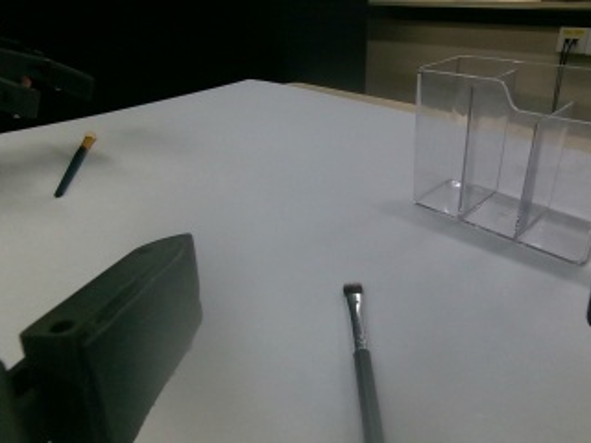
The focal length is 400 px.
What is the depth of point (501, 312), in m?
0.21
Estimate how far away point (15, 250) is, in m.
0.27
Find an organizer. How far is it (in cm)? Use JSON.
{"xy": [530, 126], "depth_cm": 22.1}
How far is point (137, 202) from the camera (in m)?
0.33
